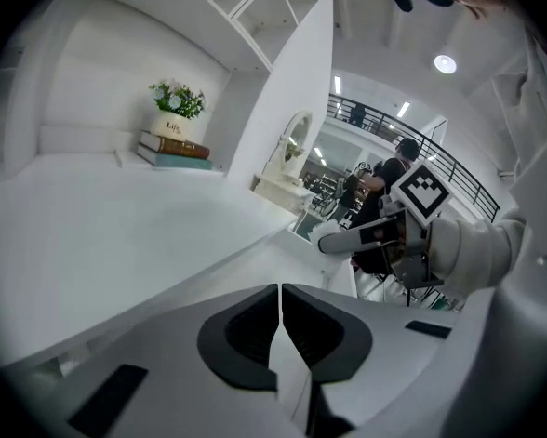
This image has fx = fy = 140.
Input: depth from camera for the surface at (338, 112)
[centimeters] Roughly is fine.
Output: around 332 centimetres
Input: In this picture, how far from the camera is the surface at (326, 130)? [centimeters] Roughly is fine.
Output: around 347 centimetres
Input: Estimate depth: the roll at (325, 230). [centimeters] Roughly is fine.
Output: around 20 centimetres
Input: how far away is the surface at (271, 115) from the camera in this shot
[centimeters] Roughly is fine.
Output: around 92 centimetres
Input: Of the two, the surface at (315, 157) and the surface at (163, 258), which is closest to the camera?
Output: the surface at (163, 258)
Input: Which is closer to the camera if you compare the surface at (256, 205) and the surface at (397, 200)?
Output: the surface at (397, 200)
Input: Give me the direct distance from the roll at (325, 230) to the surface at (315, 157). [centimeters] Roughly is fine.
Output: around 445 centimetres
